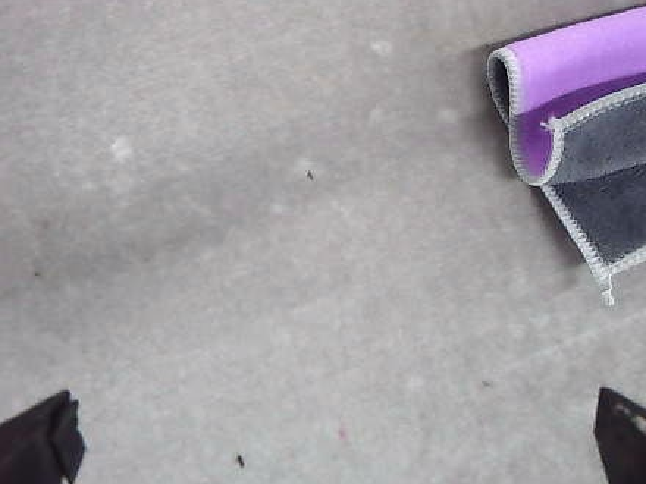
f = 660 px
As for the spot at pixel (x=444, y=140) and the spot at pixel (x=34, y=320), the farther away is the spot at pixel (x=444, y=140).
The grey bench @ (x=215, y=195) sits 11.4 in from the camera.
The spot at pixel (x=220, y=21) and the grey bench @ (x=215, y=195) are 3.1 in apart.
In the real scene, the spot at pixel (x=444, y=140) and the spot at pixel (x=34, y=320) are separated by 7.6 in, point to point.
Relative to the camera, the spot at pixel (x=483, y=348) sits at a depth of 11.8 in.
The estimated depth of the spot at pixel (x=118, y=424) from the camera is 10.5 in.
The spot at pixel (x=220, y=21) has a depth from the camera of 11.8 in.
